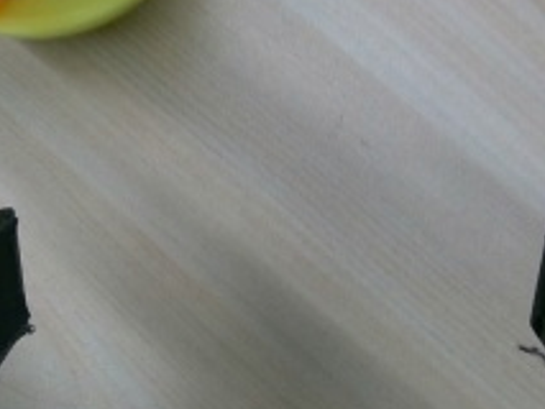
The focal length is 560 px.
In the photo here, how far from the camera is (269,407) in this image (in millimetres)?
156

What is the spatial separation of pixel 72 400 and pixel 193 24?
0.115 m

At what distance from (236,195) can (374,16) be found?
0.070 m

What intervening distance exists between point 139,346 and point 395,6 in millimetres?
127

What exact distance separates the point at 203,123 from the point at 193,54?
22 mm

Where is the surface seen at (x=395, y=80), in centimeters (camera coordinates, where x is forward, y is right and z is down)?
(17.1, 3.7, -3.8)

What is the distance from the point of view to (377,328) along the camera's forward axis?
0.162 metres

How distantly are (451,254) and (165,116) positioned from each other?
0.093 metres

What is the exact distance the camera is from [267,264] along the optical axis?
16.1cm

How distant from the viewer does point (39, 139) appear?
0.159m

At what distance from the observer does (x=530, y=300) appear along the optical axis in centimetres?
16.7

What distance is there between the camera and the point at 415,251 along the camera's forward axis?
0.165m

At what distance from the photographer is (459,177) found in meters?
0.169

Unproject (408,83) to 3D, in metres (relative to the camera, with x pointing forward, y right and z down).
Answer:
(0.171, 0.041, -0.037)

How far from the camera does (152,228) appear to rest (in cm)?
15.9

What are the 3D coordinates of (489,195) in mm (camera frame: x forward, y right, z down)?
(169, 64, -3)

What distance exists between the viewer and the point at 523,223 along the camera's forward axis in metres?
0.169

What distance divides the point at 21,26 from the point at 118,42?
41 millimetres
